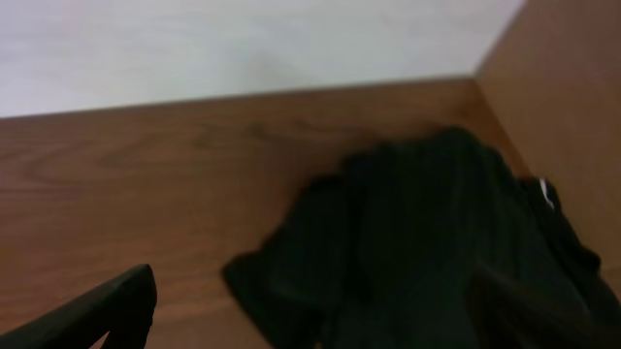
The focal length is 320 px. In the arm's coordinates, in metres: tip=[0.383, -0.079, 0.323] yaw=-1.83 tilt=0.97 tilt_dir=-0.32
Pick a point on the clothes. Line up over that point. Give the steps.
Clothes: pixel (426, 223)
Going straight down, the gripper lands at: (283, 342)
Gap right in the image ≈ 0.176 m
Gap up in the image ≈ 0.136 m
Image right, in the arm's axes = (cos(yaw), sin(yaw)) = (cos(-1.83), sin(-1.83)) = (-0.256, -0.967)
Image up, in the arm's axes = (-sin(yaw), cos(yaw)) = (0.967, -0.256)
Move = gap right × image right + gap up × image up = 0.176 × (-0.256, -0.967) + 0.136 × (0.967, -0.256) = (0.086, -0.205) m
Goal = tip + move = (0.383, -0.079) + (0.086, -0.205) = (0.469, -0.284) m
Distance to move = √(0.086² + (-0.205)²) = 0.222 m
Lined up before the move (within 0.02 m)? 0.222 ≥ 0.02, so no
